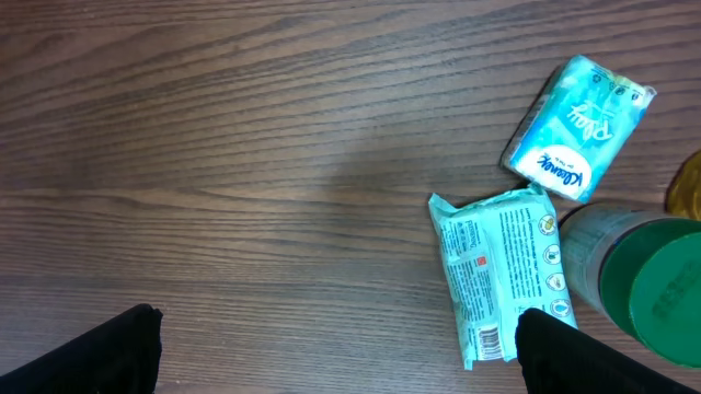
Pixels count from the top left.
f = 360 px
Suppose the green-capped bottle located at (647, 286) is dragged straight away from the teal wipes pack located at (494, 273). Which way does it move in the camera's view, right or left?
right
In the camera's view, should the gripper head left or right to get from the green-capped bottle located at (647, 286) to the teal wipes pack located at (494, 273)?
left
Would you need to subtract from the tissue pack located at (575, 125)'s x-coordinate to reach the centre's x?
yes
